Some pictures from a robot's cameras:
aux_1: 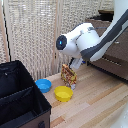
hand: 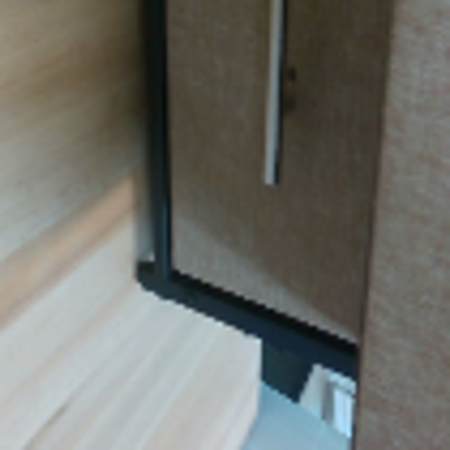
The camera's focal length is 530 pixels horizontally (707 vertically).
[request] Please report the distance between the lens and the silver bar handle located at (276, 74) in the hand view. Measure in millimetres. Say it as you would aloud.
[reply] three hundred forty-eight millimetres
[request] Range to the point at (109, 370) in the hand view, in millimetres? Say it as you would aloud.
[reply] four hundred fifty-five millimetres
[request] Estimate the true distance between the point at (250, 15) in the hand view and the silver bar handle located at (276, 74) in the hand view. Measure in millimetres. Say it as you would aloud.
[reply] forty-seven millimetres
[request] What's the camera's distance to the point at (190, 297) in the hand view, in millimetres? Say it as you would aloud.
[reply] four hundred forty-six millimetres
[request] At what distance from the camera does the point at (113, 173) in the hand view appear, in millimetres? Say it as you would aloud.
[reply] four hundred twenty-seven millimetres
